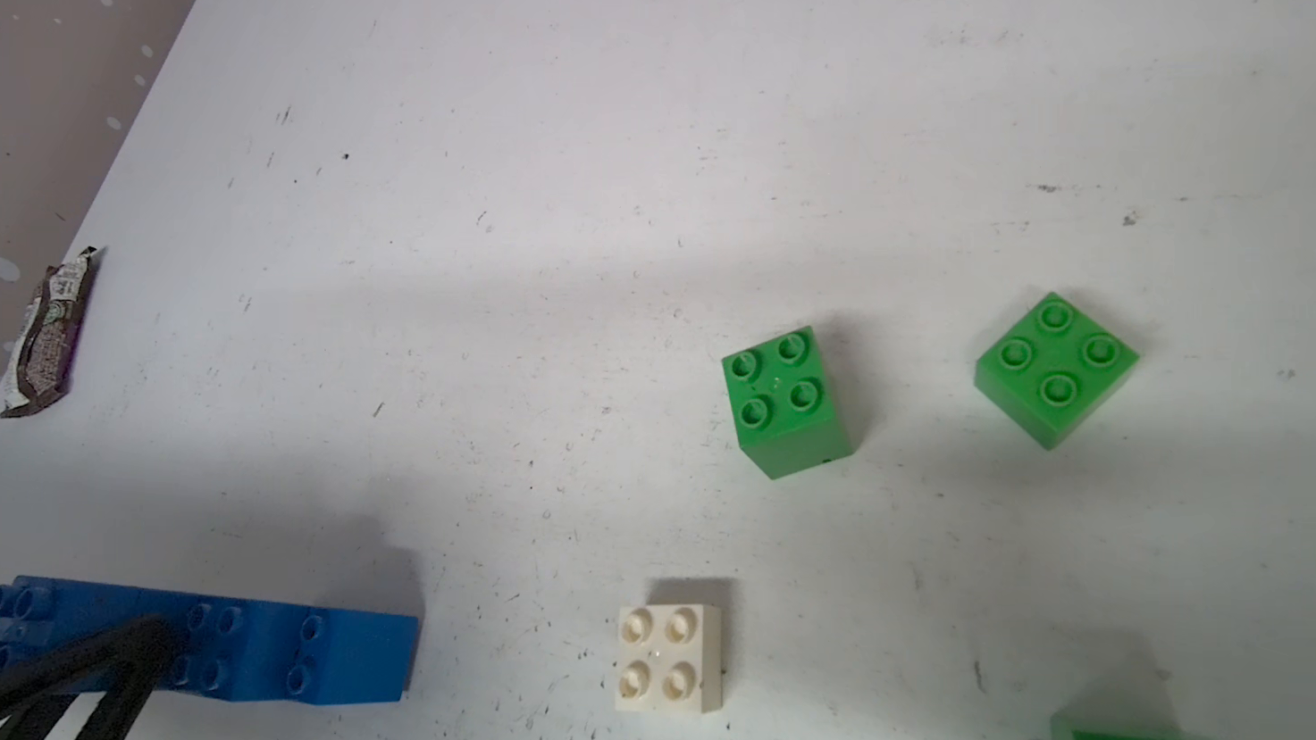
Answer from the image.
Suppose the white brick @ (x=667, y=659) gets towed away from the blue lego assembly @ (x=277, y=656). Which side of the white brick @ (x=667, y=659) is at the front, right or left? right
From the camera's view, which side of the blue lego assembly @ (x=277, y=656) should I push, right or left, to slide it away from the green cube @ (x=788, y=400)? right
